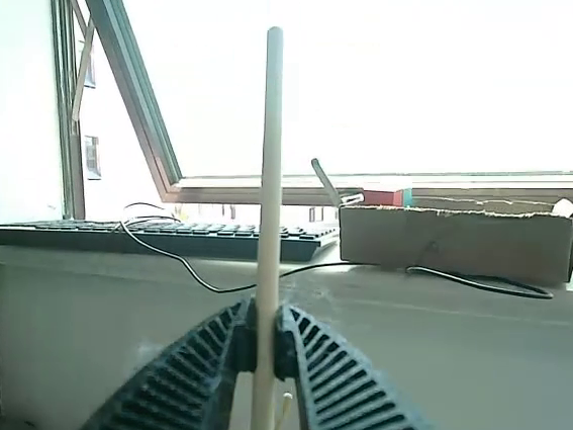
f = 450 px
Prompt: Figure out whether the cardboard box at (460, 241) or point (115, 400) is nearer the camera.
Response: That would be point (115, 400).

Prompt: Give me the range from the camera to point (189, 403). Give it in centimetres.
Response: 8.7 centimetres or so.

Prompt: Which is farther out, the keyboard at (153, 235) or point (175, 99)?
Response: Point (175, 99).

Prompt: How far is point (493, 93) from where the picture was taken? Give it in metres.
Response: About 0.672 metres.

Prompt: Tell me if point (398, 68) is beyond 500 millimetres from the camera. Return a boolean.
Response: true

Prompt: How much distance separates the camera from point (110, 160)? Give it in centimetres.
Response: Around 84.6 centimetres.

